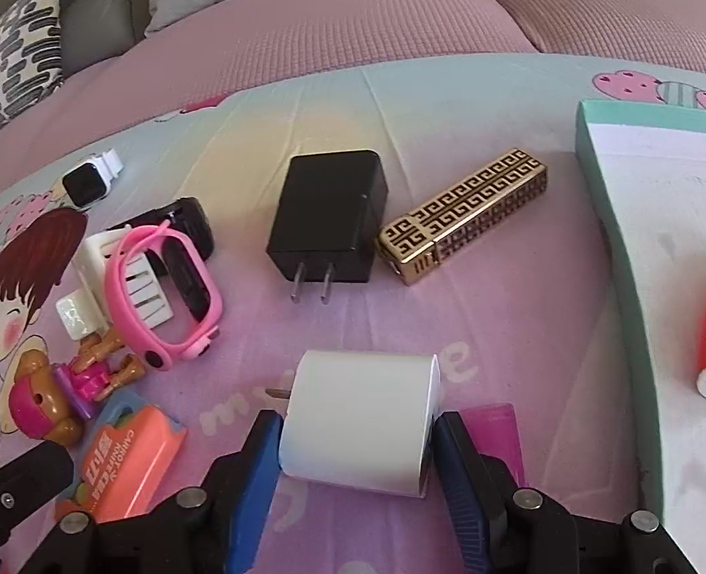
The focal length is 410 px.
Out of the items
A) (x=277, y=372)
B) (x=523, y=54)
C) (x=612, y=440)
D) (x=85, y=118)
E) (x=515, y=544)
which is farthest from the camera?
(x=85, y=118)

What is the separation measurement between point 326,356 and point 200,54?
0.464 metres

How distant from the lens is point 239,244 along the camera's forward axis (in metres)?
0.195

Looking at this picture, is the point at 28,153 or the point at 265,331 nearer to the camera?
the point at 265,331

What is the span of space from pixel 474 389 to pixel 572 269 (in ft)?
0.207

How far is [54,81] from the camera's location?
28.44 inches

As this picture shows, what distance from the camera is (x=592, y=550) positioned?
2.31 inches

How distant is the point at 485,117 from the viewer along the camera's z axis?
0.207 m

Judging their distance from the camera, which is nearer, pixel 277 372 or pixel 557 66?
pixel 277 372

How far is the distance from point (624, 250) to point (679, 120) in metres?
0.107

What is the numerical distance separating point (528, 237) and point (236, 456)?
0.445ft

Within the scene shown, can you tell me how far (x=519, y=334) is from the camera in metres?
0.135

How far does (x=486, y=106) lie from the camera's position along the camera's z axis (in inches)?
8.42

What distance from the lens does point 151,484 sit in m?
0.125

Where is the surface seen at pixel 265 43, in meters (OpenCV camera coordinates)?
(-0.094, -0.265, 0.379)

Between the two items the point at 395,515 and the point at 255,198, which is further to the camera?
the point at 255,198

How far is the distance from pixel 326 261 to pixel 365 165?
0.045 m

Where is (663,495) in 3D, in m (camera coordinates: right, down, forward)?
(0.078, 0.050, 0.070)

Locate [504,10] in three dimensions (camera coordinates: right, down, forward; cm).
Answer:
(18.4, -34.5, 39.4)

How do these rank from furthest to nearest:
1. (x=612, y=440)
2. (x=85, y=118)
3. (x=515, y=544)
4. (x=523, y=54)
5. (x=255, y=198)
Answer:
(x=85, y=118) > (x=523, y=54) > (x=255, y=198) > (x=612, y=440) > (x=515, y=544)

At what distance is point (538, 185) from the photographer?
162 millimetres

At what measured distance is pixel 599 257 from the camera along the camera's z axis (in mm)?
143
